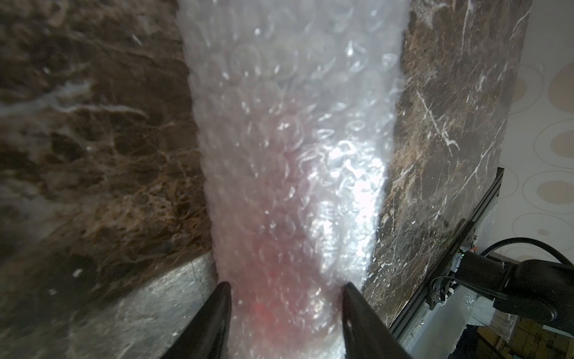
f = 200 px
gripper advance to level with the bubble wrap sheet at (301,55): 1 centimetre
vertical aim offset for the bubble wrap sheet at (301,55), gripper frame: 9 centimetres up
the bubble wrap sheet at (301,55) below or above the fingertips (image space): above
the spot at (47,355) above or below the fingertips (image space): below
